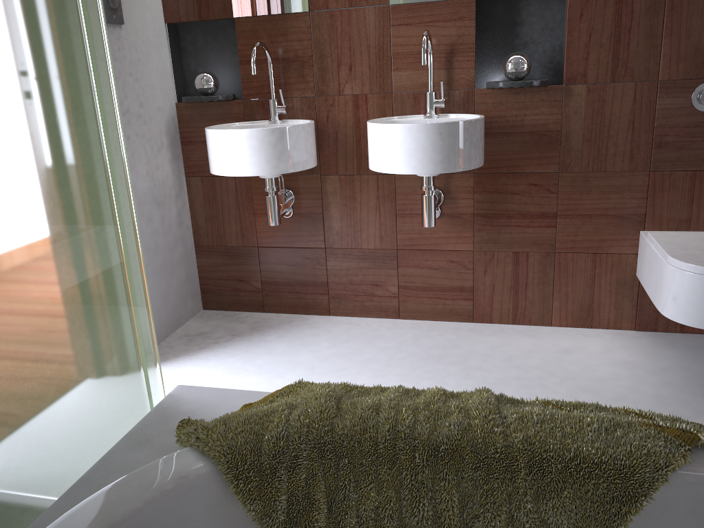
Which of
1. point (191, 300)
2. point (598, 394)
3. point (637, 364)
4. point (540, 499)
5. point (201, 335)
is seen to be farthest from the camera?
point (191, 300)

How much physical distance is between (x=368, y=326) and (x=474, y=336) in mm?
448

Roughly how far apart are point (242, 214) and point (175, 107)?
53cm

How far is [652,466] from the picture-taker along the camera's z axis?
0.83m

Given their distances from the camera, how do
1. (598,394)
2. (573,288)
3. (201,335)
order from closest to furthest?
(598,394), (573,288), (201,335)

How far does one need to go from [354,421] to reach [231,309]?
1.99 meters

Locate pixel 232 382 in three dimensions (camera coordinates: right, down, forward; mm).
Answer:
(-427, 425, 2184)

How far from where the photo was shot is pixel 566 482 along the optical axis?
2.78 feet

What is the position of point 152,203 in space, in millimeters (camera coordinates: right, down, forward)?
(-806, -246, 2469)

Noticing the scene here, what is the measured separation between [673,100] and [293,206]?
1496 millimetres

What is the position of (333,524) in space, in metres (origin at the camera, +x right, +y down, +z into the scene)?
(-0.03, 0.39, 0.91)

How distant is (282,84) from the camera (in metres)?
2.47

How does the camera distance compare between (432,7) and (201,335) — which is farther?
(201,335)

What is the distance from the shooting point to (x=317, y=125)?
2.49 m

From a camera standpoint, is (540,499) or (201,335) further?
(201,335)

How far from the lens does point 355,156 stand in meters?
2.49

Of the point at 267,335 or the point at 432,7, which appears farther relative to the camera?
the point at 267,335

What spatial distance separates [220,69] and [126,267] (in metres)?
1.78

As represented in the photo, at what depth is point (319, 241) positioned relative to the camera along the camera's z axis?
2.64 meters

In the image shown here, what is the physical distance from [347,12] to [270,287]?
121 centimetres

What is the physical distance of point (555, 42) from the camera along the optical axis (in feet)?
7.51

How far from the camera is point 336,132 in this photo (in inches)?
97.5

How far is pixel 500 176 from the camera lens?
2.37 meters
